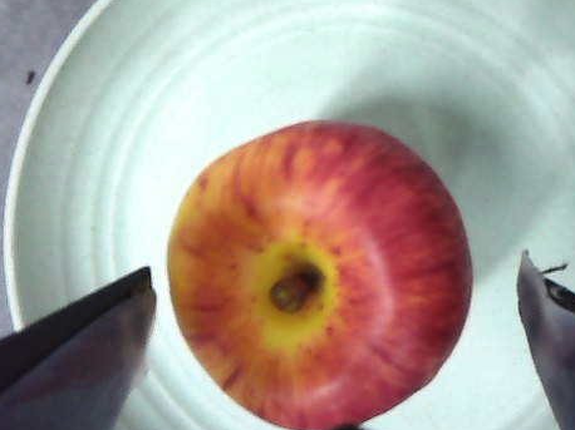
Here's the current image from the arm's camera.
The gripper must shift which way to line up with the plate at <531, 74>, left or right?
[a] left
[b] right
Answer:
b
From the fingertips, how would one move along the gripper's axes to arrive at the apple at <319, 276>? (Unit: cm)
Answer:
0.5 cm left; 0.5 cm up; 0.6 cm back
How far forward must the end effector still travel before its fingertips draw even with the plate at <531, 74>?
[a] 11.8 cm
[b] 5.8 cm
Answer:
b
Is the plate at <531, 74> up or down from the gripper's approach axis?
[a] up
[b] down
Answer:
a
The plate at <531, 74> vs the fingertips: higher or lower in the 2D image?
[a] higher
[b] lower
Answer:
a
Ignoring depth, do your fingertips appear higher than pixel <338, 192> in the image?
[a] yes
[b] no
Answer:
b
